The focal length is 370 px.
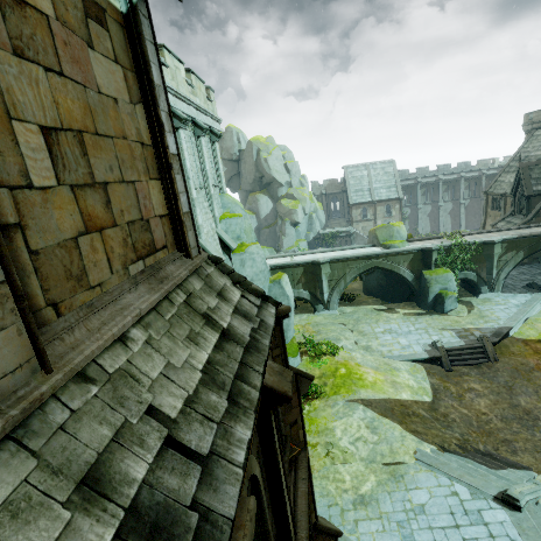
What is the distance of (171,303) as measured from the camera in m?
4.86

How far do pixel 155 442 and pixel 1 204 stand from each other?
83.9 inches

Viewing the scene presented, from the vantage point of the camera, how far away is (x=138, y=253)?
4.94 m

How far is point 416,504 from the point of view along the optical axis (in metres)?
12.6

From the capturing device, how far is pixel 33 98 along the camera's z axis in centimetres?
349

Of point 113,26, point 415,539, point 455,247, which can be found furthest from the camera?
point 455,247

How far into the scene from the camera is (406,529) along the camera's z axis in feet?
38.6

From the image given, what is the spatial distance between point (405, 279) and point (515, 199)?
18889 millimetres

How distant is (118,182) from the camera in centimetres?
472

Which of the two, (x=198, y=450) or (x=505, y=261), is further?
(x=505, y=261)

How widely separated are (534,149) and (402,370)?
38.7 meters

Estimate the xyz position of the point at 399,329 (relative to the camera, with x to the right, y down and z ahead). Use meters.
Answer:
(9.84, 4.54, 27.41)

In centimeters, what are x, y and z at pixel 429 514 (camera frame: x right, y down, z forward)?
(566, 870, 1214)

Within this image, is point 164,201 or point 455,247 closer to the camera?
point 164,201

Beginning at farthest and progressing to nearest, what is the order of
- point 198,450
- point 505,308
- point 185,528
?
point 505,308
point 198,450
point 185,528

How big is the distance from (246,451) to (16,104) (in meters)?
3.59

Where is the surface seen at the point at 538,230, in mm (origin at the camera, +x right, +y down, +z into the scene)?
(23654, -3498, 31585)

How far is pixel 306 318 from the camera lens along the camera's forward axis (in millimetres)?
32030

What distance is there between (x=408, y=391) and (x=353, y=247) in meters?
17.3

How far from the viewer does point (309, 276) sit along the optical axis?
32305 millimetres

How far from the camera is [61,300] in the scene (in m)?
3.38

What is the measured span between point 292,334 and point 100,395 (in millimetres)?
20518
